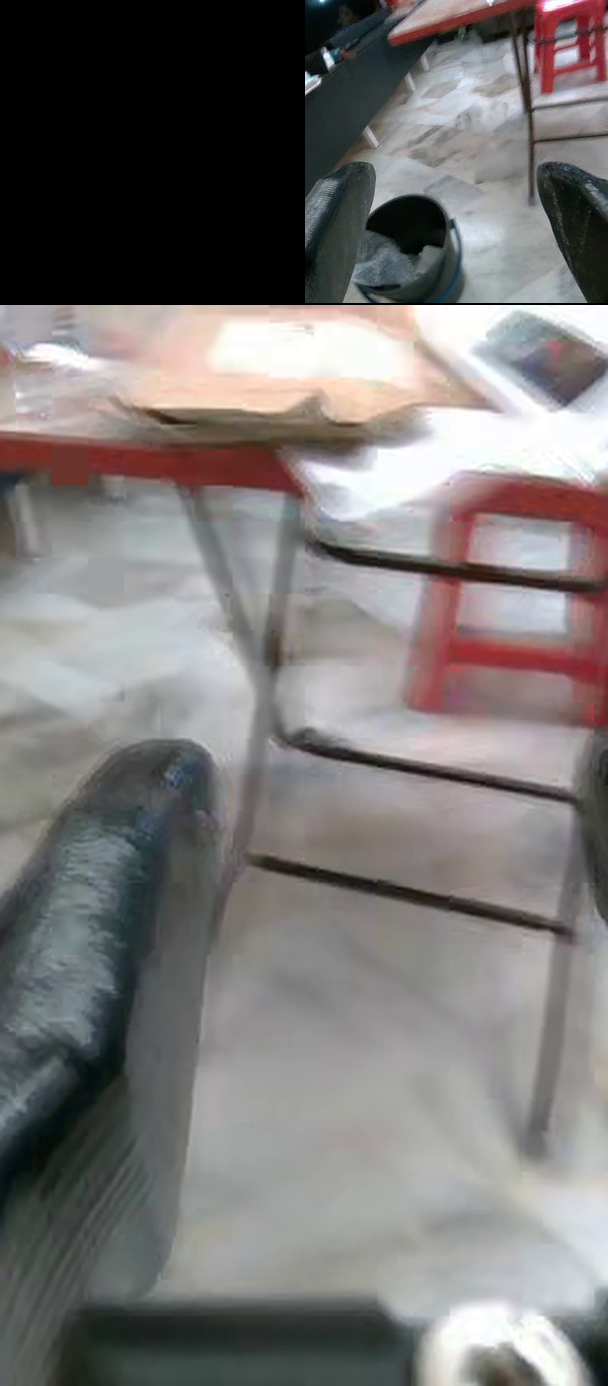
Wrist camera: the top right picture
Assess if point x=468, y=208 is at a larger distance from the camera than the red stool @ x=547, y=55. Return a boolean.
False
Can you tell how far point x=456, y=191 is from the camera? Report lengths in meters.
About 1.136 m
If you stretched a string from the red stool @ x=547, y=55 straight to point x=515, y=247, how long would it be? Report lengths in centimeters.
About 100.0 cm
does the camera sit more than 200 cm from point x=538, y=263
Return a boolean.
False
